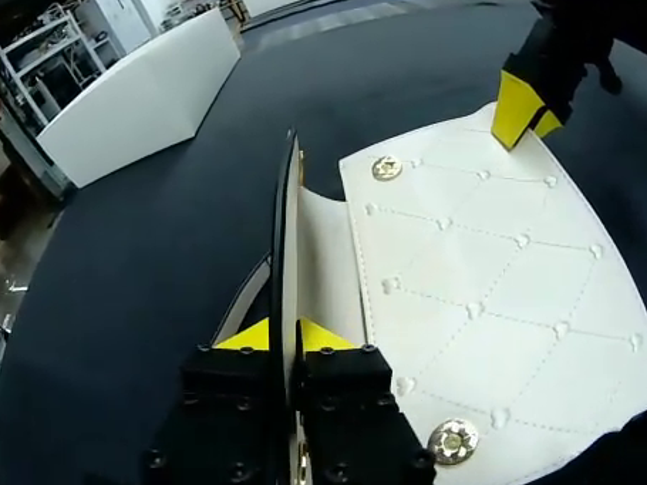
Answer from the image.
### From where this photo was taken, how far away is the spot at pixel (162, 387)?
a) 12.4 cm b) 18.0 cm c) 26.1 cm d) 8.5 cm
b)

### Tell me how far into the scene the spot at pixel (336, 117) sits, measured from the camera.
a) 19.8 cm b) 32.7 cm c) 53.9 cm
b)

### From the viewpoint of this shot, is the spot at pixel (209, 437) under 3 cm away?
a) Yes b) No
b)

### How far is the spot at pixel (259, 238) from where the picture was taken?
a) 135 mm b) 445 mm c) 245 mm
c)

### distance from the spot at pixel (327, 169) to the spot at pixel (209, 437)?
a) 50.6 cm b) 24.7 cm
b)

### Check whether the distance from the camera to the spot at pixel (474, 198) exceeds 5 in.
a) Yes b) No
a)

